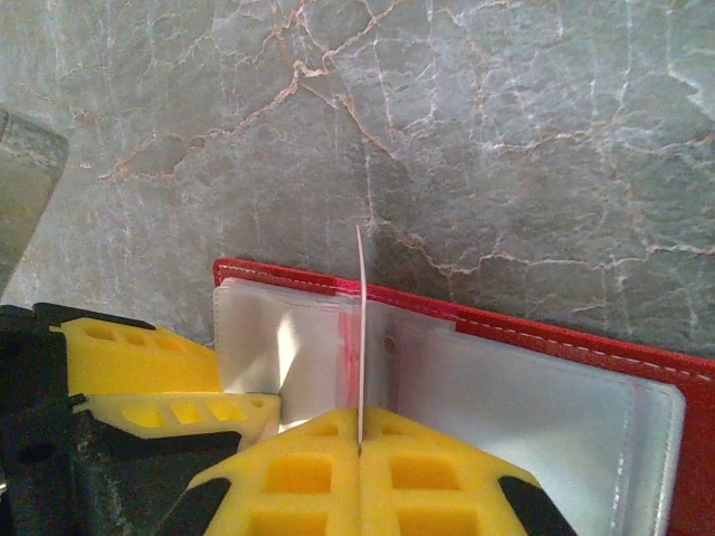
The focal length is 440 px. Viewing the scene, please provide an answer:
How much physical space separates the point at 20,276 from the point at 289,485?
0.369 meters

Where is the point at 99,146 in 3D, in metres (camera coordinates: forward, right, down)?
(0.221, -0.134, -0.060)

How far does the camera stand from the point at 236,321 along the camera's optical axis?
0.153 metres

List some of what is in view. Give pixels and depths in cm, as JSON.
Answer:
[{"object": "credit card", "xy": [362, 335], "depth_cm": 11.9}, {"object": "open red card holder", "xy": [536, 391], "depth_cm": 9.6}]

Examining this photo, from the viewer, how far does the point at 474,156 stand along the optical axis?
0.104 meters

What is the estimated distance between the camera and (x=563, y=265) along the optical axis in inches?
3.77

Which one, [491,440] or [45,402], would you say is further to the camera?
[45,402]

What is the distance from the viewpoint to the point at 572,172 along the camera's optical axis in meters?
0.092

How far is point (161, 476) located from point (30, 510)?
2.3cm

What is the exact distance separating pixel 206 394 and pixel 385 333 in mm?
56

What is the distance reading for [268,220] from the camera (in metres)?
0.152

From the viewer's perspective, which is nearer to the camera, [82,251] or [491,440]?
[491,440]

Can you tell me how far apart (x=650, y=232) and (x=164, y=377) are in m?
0.146

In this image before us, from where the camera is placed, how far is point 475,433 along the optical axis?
0.106 m

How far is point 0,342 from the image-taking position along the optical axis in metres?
0.114

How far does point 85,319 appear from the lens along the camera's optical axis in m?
0.145

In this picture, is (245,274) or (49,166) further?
(245,274)

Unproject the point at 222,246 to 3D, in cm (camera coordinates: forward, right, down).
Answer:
(17.1, -5.5, -0.7)
